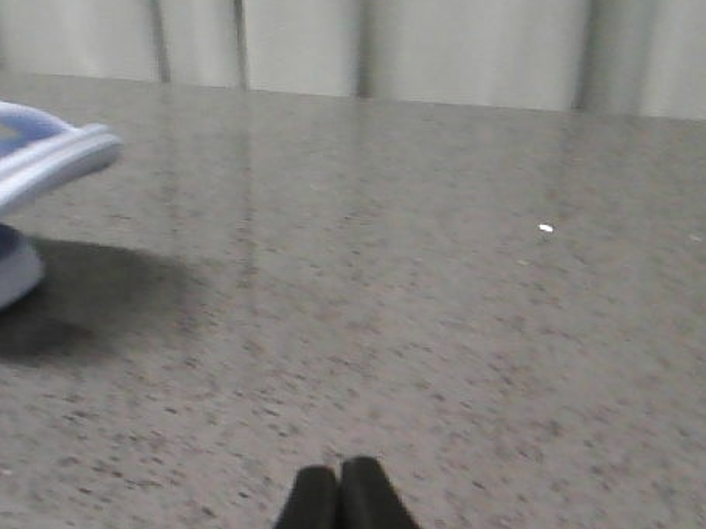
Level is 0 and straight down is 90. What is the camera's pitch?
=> roughly 28°
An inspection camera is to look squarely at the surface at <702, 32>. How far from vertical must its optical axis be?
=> roughly 89°
